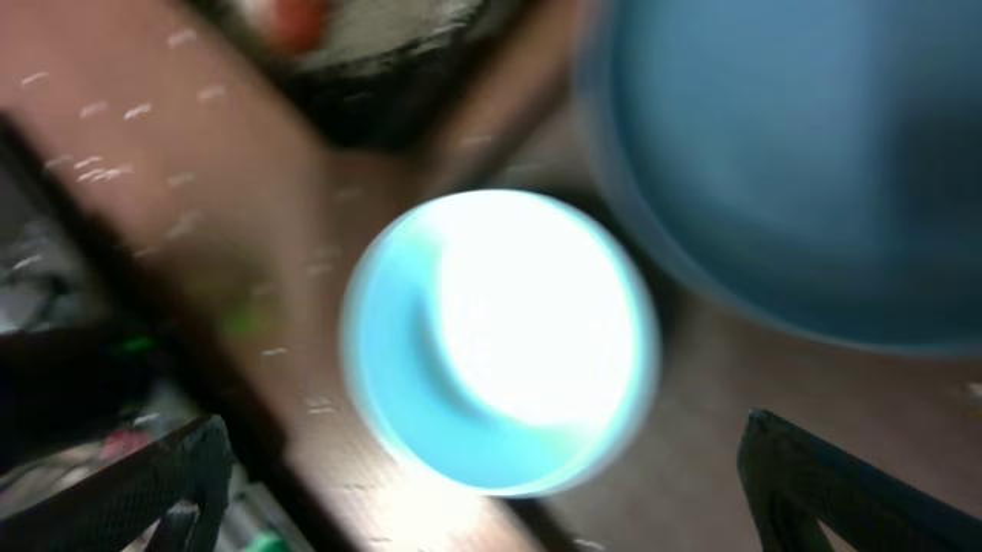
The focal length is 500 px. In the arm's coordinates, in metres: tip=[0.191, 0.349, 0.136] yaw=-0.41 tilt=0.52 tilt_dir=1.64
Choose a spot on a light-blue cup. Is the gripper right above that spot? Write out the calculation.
Light-blue cup: at (502, 350)
Spot straight below the gripper: (567, 358)
Error right in the picture ~ -0.031 m
Error up in the picture ~ 0.003 m
Picture right, in the arm's axes = (cos(yaw), sin(yaw)) = (cos(-0.41), sin(-0.41)) = (0.917, -0.399)
Picture up, in the arm's axes = (-sin(yaw), cos(yaw)) = (0.399, 0.917)
Move = error right * picture right + error up * picture up = -0.031 * (0.917, -0.399) + 0.003 * (0.399, 0.917) = (-0.027, 0.015) m
Goal = tip + move = (0.191, 0.349) + (-0.027, 0.015) = (0.164, 0.364) m
Length of the move = sqrt((-0.027)**2 + 0.015**2) = 0.031 m
Lined up (within 0.02 m)? 0.031 >= 0.02, so no
